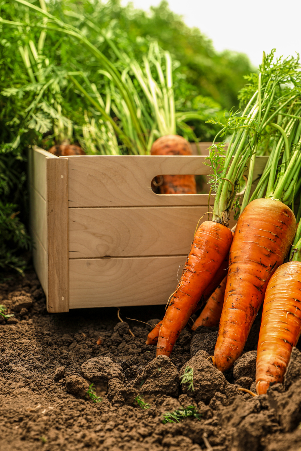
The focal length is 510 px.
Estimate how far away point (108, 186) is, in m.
0.617
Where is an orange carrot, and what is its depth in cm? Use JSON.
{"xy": [252, 272], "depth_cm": 55.8}
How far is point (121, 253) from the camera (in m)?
0.636
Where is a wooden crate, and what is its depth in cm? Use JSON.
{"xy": [111, 228], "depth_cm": 62.7}
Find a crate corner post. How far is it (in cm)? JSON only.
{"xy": [58, 234], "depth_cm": 61.0}
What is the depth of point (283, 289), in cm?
52.8
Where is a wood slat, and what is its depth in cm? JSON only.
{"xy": [133, 179], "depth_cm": 62.2}
